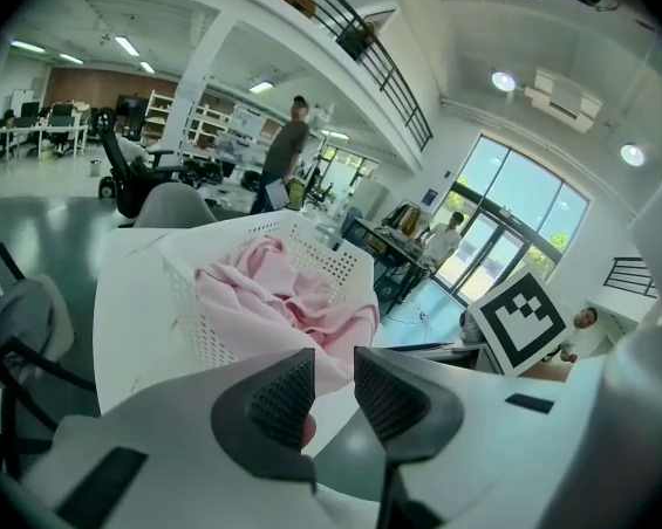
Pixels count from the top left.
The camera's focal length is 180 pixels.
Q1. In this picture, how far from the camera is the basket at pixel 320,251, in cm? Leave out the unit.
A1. 47.2

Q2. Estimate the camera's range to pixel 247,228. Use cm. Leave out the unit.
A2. 32.6

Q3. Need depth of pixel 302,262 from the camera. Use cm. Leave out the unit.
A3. 49.3

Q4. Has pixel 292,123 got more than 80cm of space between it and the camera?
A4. Yes.

